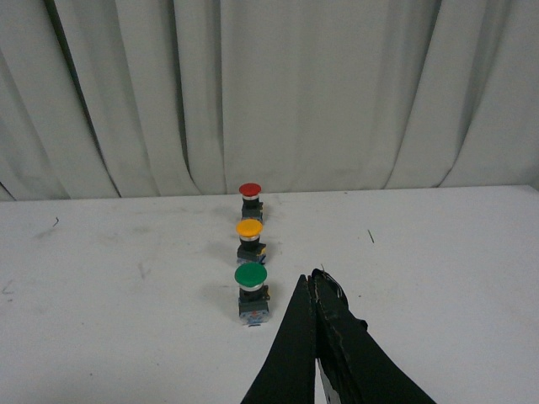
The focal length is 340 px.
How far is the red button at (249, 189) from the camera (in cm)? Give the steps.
True size ≈ 3.6 cm
Endpoints: (239, 189), (260, 189)
Size in the image = 260 - 239 = 21 px
Depth = focal length × true size / size in the image = 340 × 3.6 / 21 = 58.3 cm
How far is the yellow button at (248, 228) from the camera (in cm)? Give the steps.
True size ≈ 3.7 cm
Endpoints: (236, 228), (262, 228)
Size in the image = 262 - 236 = 26 px
Depth = focal length × true size / size in the image = 340 × 3.7 / 26 = 48.4 cm
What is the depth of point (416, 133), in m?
0.610
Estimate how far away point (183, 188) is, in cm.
69.3
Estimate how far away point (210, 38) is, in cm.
51.9
